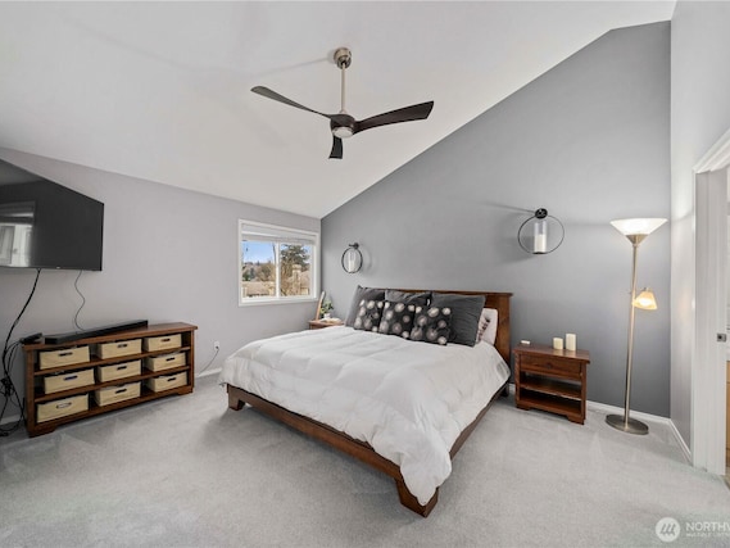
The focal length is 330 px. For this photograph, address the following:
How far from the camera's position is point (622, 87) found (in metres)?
3.15

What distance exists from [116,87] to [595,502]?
4.17 metres

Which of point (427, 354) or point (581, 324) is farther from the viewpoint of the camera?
point (581, 324)

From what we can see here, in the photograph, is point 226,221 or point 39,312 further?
point 226,221

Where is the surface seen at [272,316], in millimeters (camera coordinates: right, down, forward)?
(-1362, 625, 4910)

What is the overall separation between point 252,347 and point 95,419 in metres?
1.44

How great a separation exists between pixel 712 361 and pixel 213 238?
474 centimetres

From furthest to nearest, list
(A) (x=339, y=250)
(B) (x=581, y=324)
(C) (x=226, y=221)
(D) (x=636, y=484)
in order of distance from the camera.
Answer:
1. (A) (x=339, y=250)
2. (C) (x=226, y=221)
3. (B) (x=581, y=324)
4. (D) (x=636, y=484)

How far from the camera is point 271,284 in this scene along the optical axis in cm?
505

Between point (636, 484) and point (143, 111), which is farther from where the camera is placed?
point (143, 111)

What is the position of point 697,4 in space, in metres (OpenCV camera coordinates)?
(2.32, -1.88, 2.35)

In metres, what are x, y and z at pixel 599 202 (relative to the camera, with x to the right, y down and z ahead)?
(2.29, -0.70, 3.27)

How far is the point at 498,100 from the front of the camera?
3791 millimetres

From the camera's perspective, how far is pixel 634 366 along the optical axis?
309 cm

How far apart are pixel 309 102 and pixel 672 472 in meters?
3.91

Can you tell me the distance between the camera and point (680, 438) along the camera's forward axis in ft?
8.48

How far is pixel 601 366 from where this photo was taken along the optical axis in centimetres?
323

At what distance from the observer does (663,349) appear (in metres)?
2.98

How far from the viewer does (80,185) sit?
10.2 feet

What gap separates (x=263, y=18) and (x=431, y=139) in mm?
2498

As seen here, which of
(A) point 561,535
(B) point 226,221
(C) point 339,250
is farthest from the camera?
(C) point 339,250

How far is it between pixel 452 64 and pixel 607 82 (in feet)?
5.09

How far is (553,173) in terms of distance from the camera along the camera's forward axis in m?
3.50
